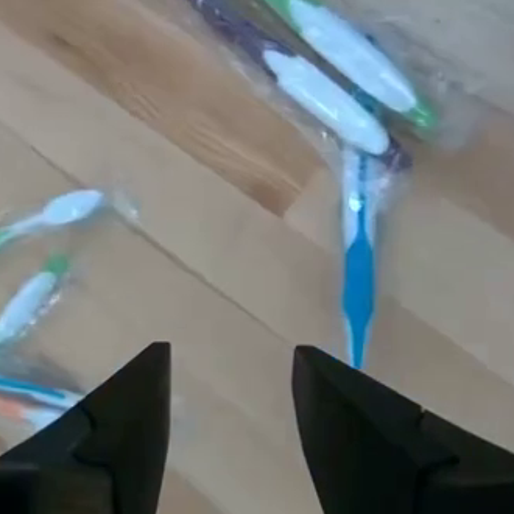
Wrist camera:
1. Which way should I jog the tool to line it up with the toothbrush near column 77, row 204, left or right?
left
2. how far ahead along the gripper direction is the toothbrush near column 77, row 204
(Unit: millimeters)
160 mm
